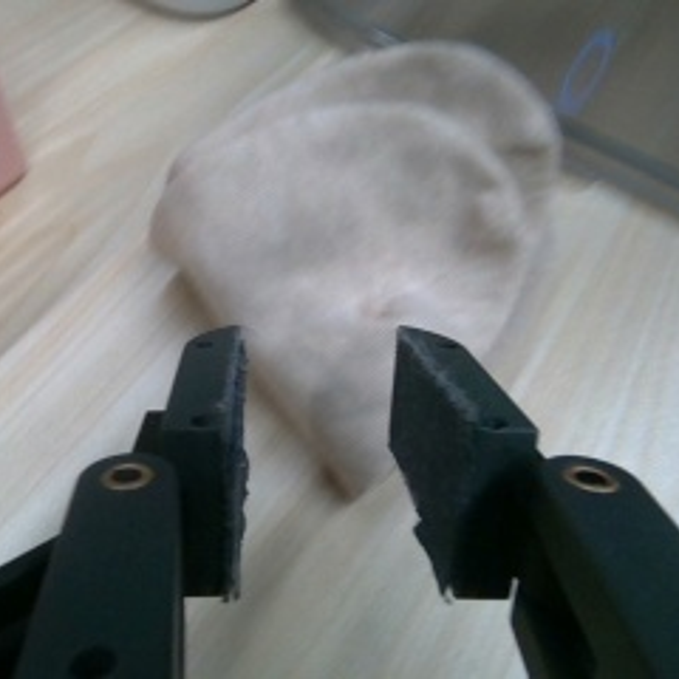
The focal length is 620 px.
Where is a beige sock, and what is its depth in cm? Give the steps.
Location: (374, 239)
Edge pixels: (287, 87), (485, 356)
Size in pixels = √((485 − 287)² + (356 − 87)²) = 334 px
Physical size ≈ 8.0 cm
Depth = focal length × physical size ÷ size in pixels = 620 × 8.0 ÷ 334 = 14.9 cm
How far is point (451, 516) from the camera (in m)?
0.08
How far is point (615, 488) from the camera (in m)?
0.07
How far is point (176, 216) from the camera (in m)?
0.13
